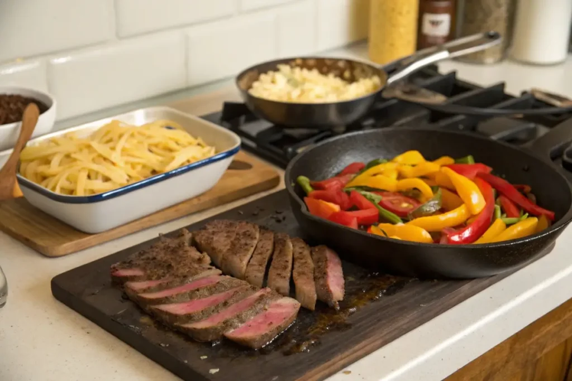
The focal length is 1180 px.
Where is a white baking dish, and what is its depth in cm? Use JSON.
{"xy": [144, 189], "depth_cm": 127.8}
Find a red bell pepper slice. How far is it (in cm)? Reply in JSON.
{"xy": [515, 196], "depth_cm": 131.6}
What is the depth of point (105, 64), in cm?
153.9
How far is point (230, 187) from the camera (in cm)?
138.9
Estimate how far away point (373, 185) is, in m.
1.329
